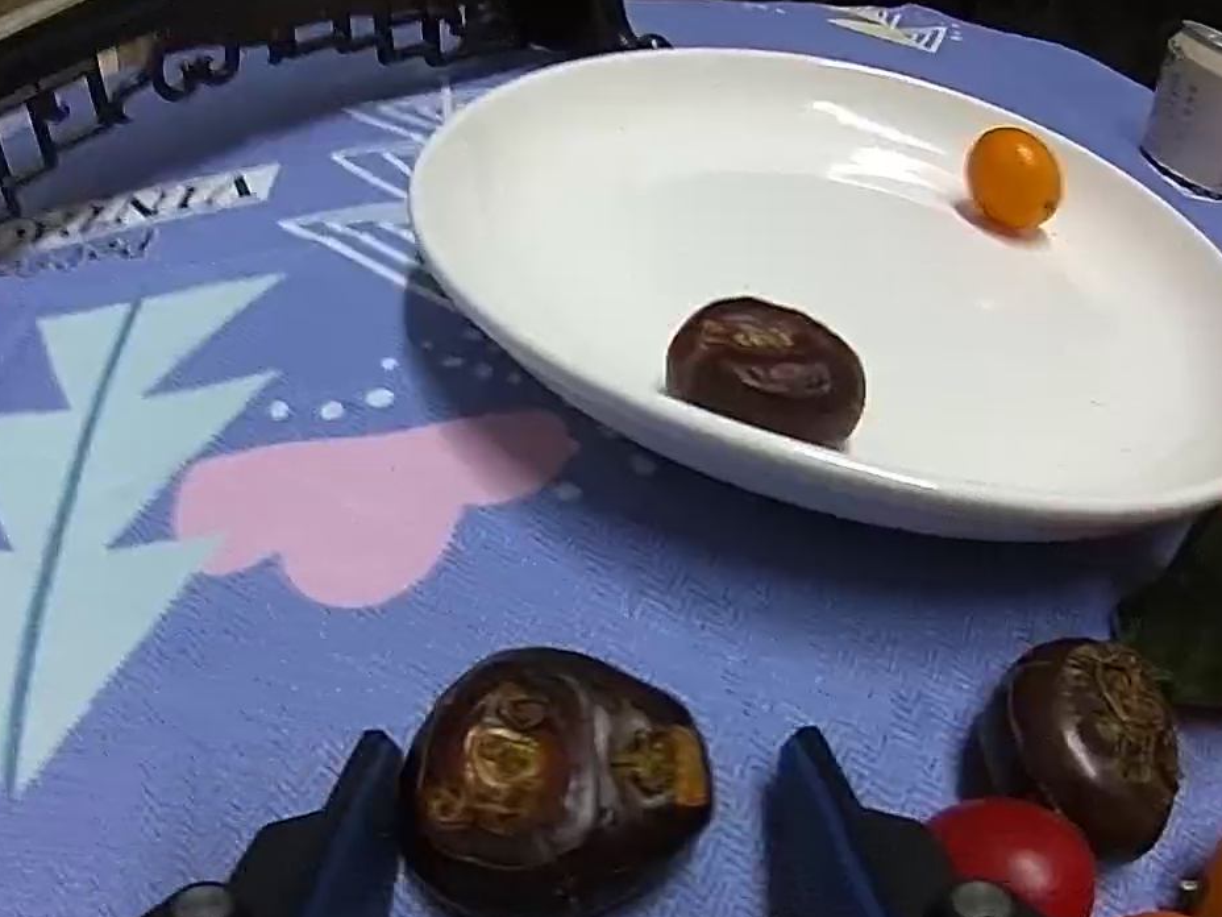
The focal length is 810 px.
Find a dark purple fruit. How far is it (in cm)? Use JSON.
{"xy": [556, 784], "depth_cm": 10.4}
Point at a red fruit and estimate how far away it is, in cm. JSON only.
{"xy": [1010, 843], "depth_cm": 9.6}
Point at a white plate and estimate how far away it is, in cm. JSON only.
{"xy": [1090, 373], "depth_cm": 19.4}
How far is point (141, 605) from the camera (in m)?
0.148
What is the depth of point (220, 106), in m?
0.333
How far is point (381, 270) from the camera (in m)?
0.225
